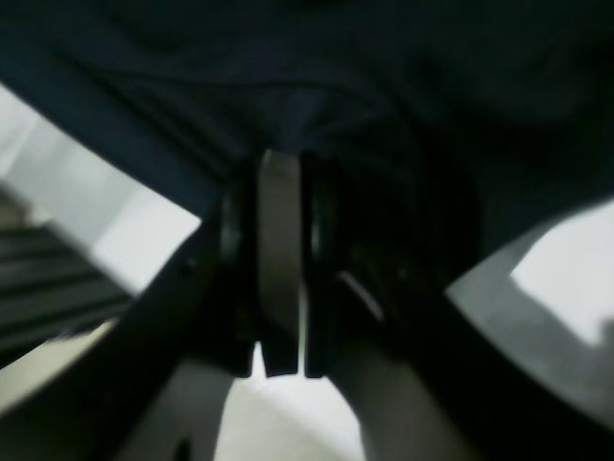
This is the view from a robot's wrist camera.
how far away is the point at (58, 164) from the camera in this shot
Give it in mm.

289 millimetres

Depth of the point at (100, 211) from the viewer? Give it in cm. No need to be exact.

28 centimetres

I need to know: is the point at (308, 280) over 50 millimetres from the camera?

yep

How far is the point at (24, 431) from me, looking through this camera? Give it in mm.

53 millimetres

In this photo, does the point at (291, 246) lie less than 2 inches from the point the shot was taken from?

nope

